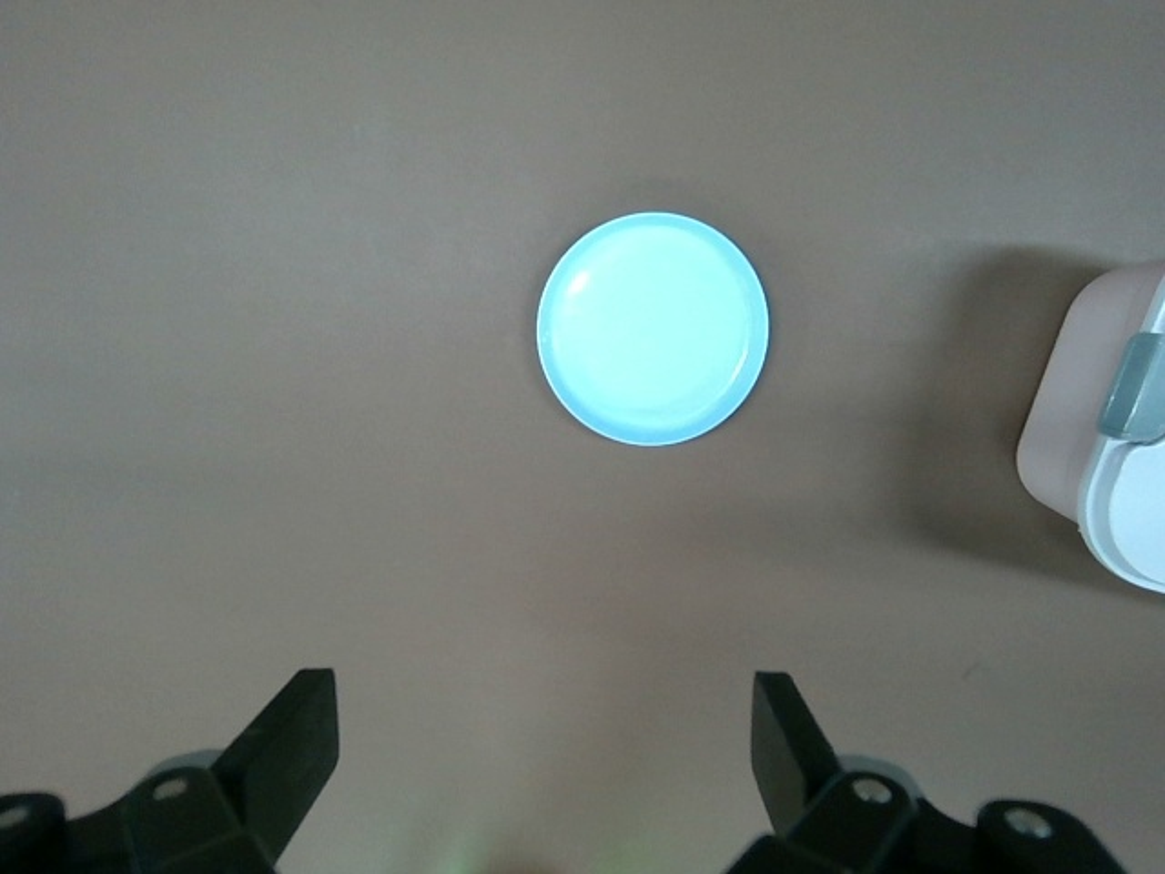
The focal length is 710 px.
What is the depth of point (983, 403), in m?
0.58
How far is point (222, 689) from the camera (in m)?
0.67
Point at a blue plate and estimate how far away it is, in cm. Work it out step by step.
Position in the image: (652, 314)
Edges: (652, 213), (652, 445)
Span in pixels = 445 - 213 = 232 px
Actual span ≈ 18.6 cm
Depth = focal length * actual span / span in pixels = 710 * 18.6 / 232 = 56.9 cm
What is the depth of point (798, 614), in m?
0.62
